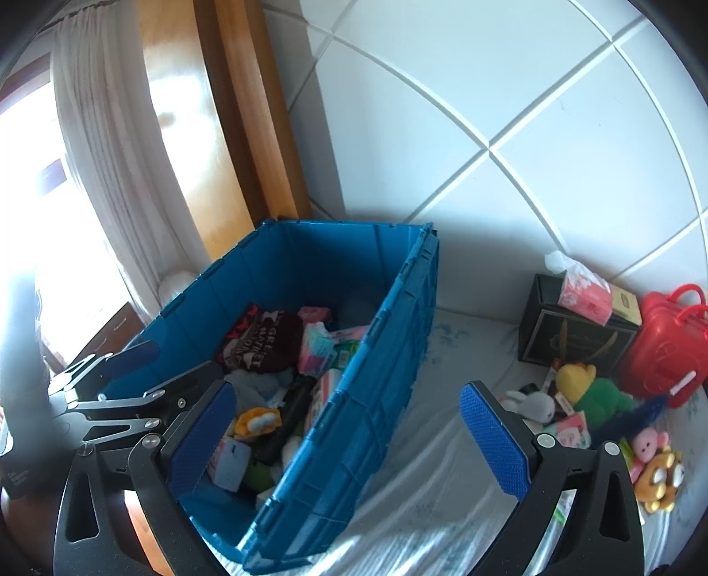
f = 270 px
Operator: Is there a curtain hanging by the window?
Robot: Yes, a pale curtain hangs beside the bright window.
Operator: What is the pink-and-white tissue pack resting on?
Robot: The tissue pack is resting on top of the black box.
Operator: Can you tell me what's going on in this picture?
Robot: A gripper with blue pads is held over a pale sheet where a big blue crate full of assorted items stands near a pile of soft toys, a dark box and a red case, against a white wall with a diamond pattern.
Operator: How far does the black box located at (575, 332) lie from the point of view of this shot? Answer in a sentence.
Robot: The black box located at (575, 332) is at a depth of 41.4 centimetres.
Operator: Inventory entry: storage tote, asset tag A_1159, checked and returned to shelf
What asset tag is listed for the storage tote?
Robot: A_1159
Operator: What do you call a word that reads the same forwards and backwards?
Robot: It is called a palindrome.
Operator: How far apart are the pale sheet located at (443, 465) and the point located at (536, 406) in real space, point to point? Answer in a sentence.
Robot: The real-world distance between the pale sheet located at (443, 465) and the point located at (536, 406) is approximately 20.5 centimetres.
Operator: depth of the point located at (536, 406)
Answer in a sentence.
Robot: From where the picture was taken, the point located at (536, 406) is about 38.8 centimetres away.
Operator: How far is the point at (294, 525) to the black box located at (575, 332)? Answer in a sentence.
Robot: The actual distance between the point at (294, 525) and the black box located at (575, 332) is close to 58.2 centimetres.
